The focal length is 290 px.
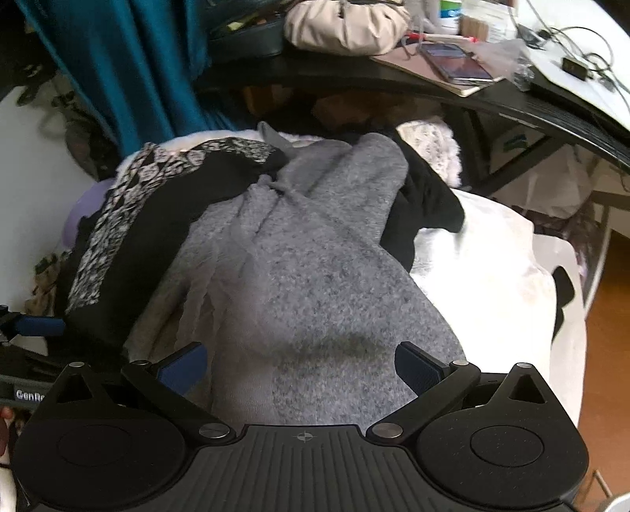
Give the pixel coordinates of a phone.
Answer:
(457,63)

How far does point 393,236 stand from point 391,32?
39.2 cm

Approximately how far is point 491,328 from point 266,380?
0.23 metres

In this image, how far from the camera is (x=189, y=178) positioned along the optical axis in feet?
0.96

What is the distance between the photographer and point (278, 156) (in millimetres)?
366

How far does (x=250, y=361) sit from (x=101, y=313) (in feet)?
0.51

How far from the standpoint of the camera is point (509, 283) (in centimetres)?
29.0

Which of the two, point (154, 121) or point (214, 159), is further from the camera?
point (154, 121)

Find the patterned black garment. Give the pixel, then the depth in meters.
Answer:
(130, 236), 0.255 meters

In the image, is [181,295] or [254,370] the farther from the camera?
[181,295]

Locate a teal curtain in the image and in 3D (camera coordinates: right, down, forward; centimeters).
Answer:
[130, 67], at (-29.6, -36.4, 35.8)

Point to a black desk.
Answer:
[451, 98]

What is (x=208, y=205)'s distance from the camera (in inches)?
10.65

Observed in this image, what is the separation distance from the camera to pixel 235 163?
317 mm

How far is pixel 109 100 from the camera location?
40.3cm

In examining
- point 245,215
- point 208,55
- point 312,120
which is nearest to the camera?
point 245,215

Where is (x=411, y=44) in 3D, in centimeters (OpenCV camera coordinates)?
(20.9, -43.7, 40.5)

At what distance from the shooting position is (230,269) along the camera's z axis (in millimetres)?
208

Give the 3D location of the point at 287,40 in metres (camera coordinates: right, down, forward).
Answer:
(-0.025, -0.448, 0.435)

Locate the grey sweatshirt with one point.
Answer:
[311, 276]

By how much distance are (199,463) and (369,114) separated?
3.183 feet

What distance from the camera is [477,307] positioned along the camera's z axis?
0.861 feet
